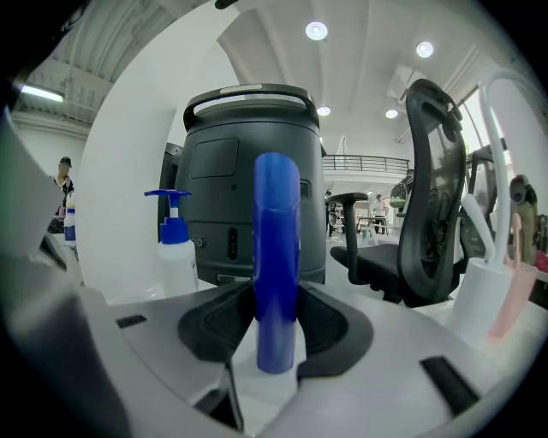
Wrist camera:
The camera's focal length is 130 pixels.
sensor-to-pixel x=235, y=148 distance:
344mm
front-most of the blue bottle near x=276, y=256, pixel x=163, y=185:
the blue bottle near x=276, y=256
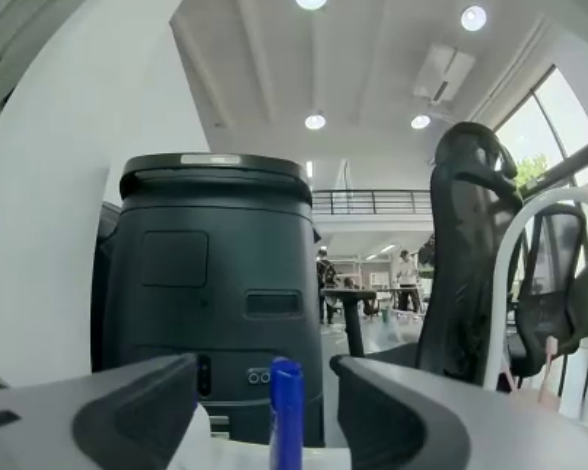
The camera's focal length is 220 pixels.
sensor-to-pixel x=267, y=326 distance:
450mm
front-most of pixel x=365, y=78, pixel x=294, y=114:
pixel x=365, y=78
